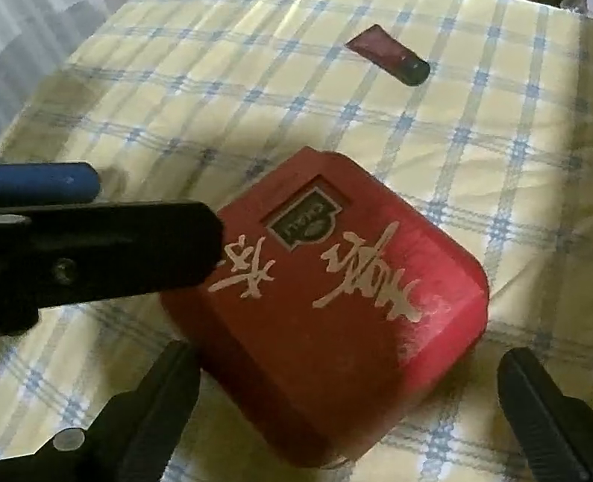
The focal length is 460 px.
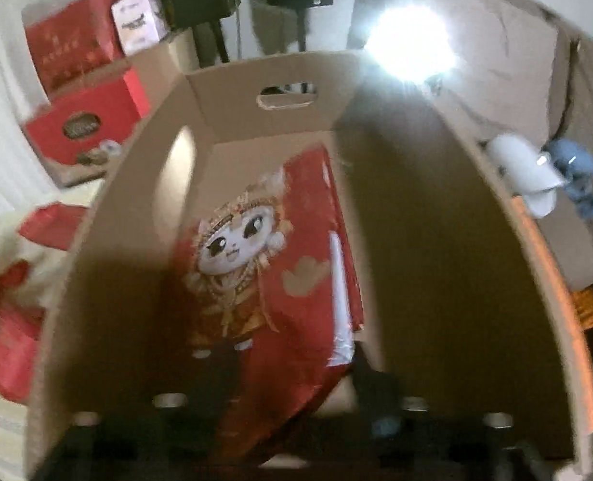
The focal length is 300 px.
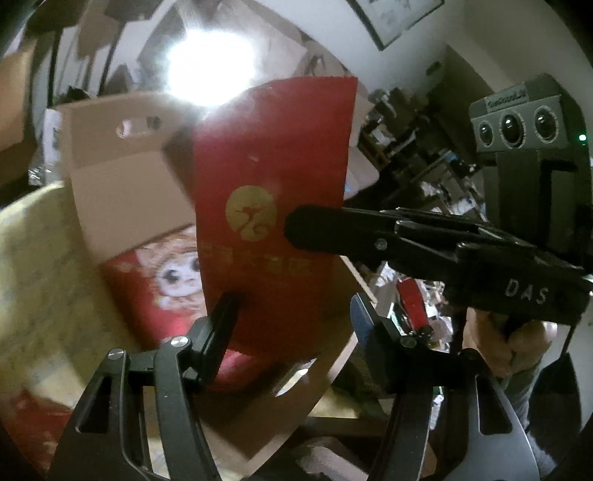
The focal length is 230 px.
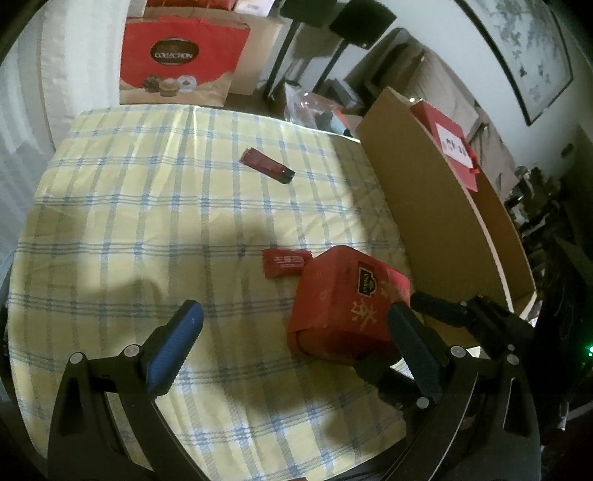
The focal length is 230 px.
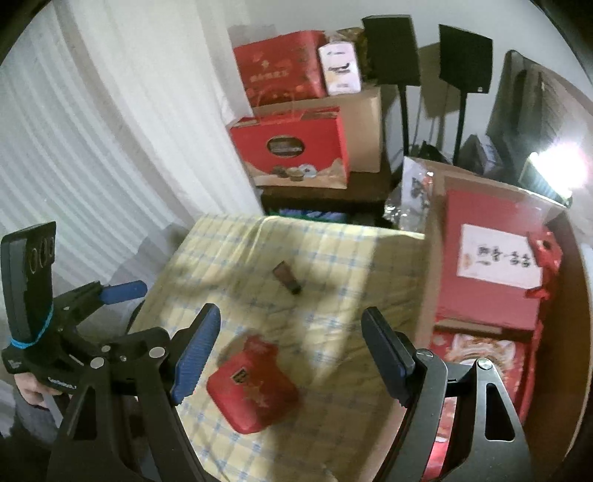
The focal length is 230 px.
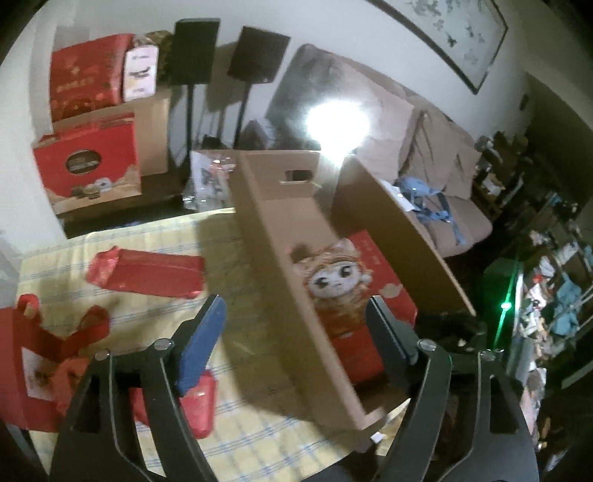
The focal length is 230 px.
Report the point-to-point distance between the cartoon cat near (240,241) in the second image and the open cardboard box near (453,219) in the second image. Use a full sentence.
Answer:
The segment joining the cartoon cat near (240,241) in the second image and the open cardboard box near (453,219) in the second image has a length of 13.9 centimetres.
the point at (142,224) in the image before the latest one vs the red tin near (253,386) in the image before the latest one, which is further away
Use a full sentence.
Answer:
Of the two, the point at (142,224) in the image before the latest one and the red tin near (253,386) in the image before the latest one, the farther is the point at (142,224) in the image before the latest one.
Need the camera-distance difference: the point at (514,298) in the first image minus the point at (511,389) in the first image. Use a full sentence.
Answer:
From the camera, the point at (514,298) in the first image is more distant than the point at (511,389) in the first image by 6.7 centimetres.
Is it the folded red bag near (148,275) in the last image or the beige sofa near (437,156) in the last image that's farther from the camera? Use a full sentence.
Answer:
Between the folded red bag near (148,275) in the last image and the beige sofa near (437,156) in the last image, the one lying at greater depth is the beige sofa.
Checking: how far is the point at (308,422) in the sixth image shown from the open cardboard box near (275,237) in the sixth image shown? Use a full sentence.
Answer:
distance from the point at (308,422) in the sixth image shown to the open cardboard box near (275,237) in the sixth image shown is roughly 22.8 centimetres
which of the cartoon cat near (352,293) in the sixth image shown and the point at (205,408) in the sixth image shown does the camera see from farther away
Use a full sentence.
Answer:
Of the pair the cartoon cat near (352,293) in the sixth image shown and the point at (205,408) in the sixth image shown, the one farther out is the cartoon cat near (352,293) in the sixth image shown.
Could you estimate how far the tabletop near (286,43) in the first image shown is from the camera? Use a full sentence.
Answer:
The camera is separated from the tabletop near (286,43) in the first image shown by 26.8 centimetres.
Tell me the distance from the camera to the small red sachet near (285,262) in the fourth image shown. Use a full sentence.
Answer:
Relative to the camera, the small red sachet near (285,262) in the fourth image shown sits at a depth of 18.9 centimetres.
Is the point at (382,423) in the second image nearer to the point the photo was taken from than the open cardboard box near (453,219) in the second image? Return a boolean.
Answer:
True
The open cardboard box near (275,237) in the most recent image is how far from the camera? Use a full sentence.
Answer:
The distance from the camera to the open cardboard box near (275,237) in the most recent image comes out to 23.8 centimetres.
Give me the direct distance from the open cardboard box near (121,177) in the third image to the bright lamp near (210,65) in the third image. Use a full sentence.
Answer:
The open cardboard box near (121,177) in the third image and the bright lamp near (210,65) in the third image sit about 56.9 centimetres from each other.
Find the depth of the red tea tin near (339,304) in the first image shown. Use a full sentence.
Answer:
From the lens, the red tea tin near (339,304) in the first image shown is about 11.3 centimetres away.
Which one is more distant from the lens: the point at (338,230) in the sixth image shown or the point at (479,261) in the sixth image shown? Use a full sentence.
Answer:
Looking at the point at (338,230) in the sixth image shown and the point at (479,261) in the sixth image shown, the one further back is the point at (479,261) in the sixth image shown.
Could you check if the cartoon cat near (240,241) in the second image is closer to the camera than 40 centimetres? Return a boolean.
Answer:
True
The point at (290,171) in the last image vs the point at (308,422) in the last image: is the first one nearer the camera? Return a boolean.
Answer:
False
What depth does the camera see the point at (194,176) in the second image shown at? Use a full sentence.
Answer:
The range from the camera to the point at (194,176) in the second image shown is 30.9 centimetres.
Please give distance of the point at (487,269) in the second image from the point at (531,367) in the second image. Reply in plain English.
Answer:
Straight-line distance, the point at (487,269) in the second image to the point at (531,367) in the second image: 5.9 centimetres.
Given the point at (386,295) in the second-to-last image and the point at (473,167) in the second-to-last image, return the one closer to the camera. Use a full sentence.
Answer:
When the point at (386,295) in the second-to-last image and the point at (473,167) in the second-to-last image are compared by distance to the camera, the closer is the point at (386,295) in the second-to-last image.
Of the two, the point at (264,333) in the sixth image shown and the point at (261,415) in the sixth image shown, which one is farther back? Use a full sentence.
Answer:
From the camera's viewpoint, the farther of the point at (264,333) in the sixth image shown and the point at (261,415) in the sixth image shown is the point at (264,333) in the sixth image shown.
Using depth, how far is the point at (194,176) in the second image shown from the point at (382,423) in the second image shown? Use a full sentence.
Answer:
The straight-line distance between the point at (194,176) in the second image shown and the point at (382,423) in the second image shown is 30.2 centimetres.
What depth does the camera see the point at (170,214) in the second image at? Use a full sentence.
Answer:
The point at (170,214) in the second image lies at roughly 25.3 centimetres from the camera.
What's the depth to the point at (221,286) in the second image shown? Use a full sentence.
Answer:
From the lens, the point at (221,286) in the second image shown is about 17.7 centimetres away.
